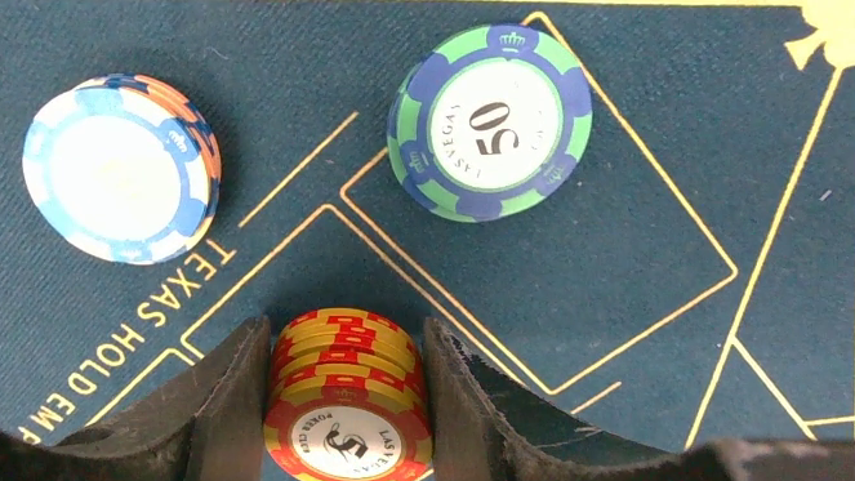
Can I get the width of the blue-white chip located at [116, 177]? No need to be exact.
The real-world width of the blue-white chip located at [116, 177] is close to 4 cm.
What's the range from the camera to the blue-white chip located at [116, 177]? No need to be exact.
The blue-white chip located at [116, 177] is at a depth of 12 cm.
